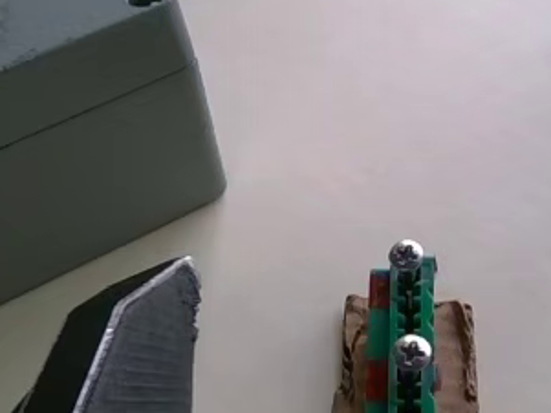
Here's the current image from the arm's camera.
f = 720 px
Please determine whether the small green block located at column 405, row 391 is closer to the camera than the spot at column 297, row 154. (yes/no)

yes

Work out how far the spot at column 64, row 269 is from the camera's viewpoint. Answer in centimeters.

16.5 centimeters

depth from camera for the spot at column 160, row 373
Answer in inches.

3.5 inches

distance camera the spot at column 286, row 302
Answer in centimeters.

15.2 centimeters

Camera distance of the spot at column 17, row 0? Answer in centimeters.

13.2 centimeters

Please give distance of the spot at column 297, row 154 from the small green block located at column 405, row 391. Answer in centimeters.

6.9 centimeters

